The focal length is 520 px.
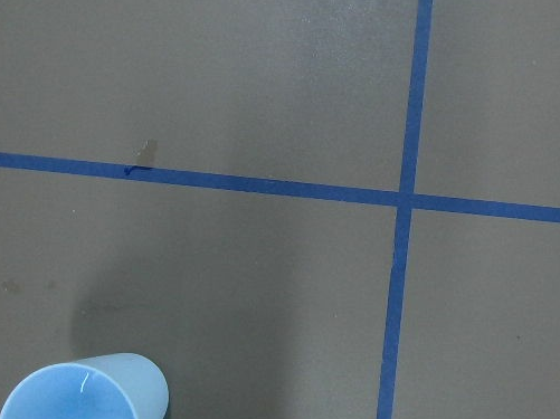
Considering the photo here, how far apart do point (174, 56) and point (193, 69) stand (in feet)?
0.054

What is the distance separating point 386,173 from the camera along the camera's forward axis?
0.344 metres

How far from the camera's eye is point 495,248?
0.335 m

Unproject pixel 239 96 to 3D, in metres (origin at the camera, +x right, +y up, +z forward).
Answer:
(-0.027, 0.077, 0.356)

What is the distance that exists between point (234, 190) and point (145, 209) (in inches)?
2.42

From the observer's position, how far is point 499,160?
0.338 m

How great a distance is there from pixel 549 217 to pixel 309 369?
189mm

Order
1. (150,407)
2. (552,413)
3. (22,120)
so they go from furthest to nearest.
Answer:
1. (22,120)
2. (552,413)
3. (150,407)

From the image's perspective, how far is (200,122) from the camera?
1.172 feet

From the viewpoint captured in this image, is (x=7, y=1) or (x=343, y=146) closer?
(x=343, y=146)

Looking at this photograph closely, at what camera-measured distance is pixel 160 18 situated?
36.4 centimetres

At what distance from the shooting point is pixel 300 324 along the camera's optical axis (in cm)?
34.3

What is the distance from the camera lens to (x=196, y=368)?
348mm

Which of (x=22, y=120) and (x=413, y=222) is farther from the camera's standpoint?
(x=22, y=120)

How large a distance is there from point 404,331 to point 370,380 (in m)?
0.039

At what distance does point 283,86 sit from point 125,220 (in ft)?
0.462

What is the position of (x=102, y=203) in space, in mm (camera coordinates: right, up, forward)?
(-121, 4, 360)

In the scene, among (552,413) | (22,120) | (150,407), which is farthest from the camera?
(22,120)

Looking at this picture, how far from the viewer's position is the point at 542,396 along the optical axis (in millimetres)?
326

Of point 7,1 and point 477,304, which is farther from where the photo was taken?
point 7,1

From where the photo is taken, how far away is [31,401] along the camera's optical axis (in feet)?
0.952

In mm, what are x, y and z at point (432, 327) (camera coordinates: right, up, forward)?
(101, -79, 335)

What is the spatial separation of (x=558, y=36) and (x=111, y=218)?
0.327 meters
